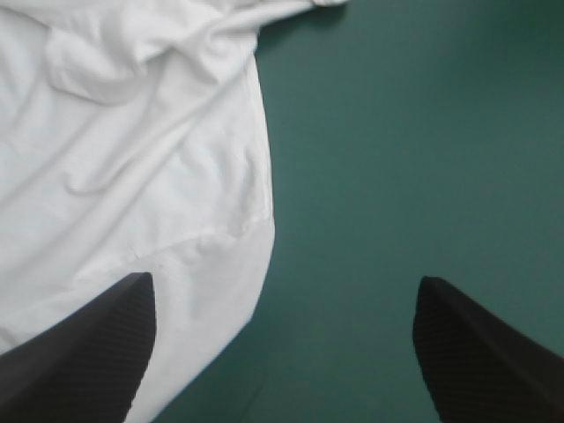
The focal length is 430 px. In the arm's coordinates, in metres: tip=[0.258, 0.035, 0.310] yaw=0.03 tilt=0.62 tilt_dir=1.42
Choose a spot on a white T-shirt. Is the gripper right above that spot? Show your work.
White T-shirt: pixel (136, 160)
Spot straight below the gripper: (244, 301)
Error right in the image ~ -0.092 m
Error up in the image ~ 0.109 m
Image right, in the arm's axes = (cos(yaw), sin(yaw)) = (cos(0.03), sin(0.03)) = (1.000, 0.030)
Image up, in the arm's axes = (-sin(yaw), cos(yaw)) = (-0.030, 1.000)
Move = error right * image right + error up * image up = -0.092 * (1.000, 0.030) + 0.109 * (-0.030, 1.000) = (-0.095, 0.106) m
New position = tip + move = (0.258, 0.035) + (-0.095, 0.106) = (0.163, 0.141) m
Distance to move = sqrt((-0.095)**2 + 0.106**2) = 0.142 m
Lined up (within 0.02 m)? 0.142 >= 0.02, so no
